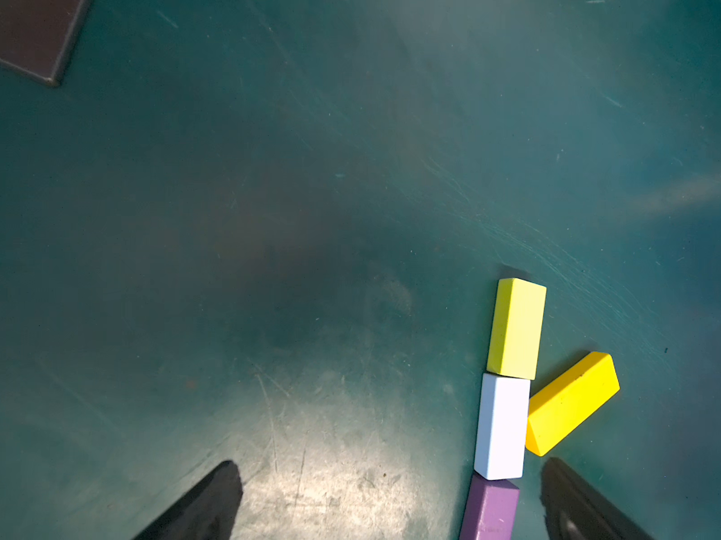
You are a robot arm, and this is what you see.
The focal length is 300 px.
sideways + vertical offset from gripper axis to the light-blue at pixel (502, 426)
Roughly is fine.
To line the gripper up with the light-blue at pixel (502, 426) in its own frame, it should move 7cm right and 7cm down.
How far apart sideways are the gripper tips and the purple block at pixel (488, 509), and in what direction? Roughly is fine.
6cm right to line up with the purple block at pixel (488, 509).
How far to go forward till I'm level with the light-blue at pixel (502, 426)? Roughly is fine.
7cm more.
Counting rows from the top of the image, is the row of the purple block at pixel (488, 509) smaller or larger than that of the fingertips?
The row number is larger for the purple block at pixel (488, 509).
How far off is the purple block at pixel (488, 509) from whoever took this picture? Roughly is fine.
It's 19cm away.
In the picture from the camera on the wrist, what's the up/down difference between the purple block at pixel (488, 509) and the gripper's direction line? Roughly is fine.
Moving 11cm down aligns it.
